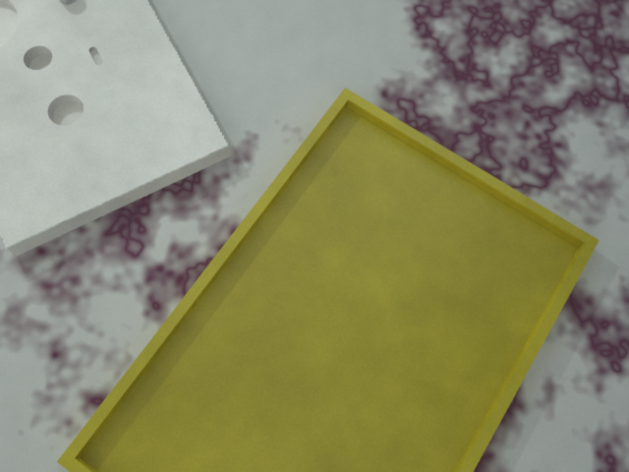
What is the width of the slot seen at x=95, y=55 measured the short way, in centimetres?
0.4
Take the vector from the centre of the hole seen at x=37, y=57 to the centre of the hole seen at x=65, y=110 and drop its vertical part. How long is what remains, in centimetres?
3.9
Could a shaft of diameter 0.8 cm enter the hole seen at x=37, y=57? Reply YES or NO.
YES
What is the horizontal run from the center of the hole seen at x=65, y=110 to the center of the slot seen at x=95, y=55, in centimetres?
3.7
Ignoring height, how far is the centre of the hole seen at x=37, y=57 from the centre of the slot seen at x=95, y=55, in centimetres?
3.2
